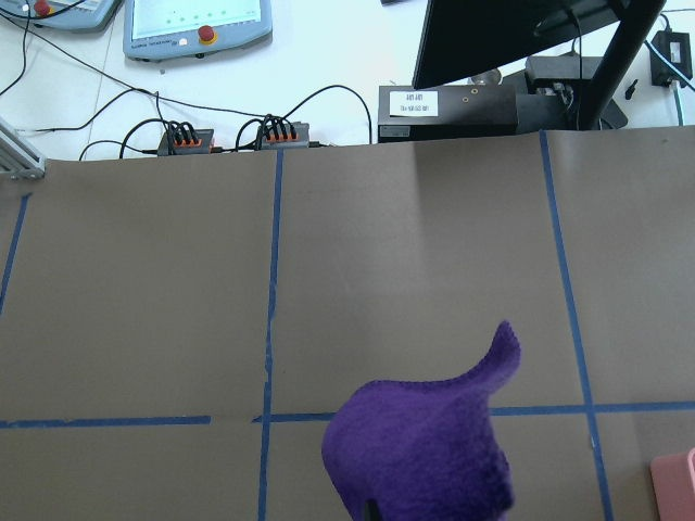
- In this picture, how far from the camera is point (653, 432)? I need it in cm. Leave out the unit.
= 60
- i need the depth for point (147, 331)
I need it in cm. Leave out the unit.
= 69
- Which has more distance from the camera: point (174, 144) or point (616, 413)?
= point (174, 144)
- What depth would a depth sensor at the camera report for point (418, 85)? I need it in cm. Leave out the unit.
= 75
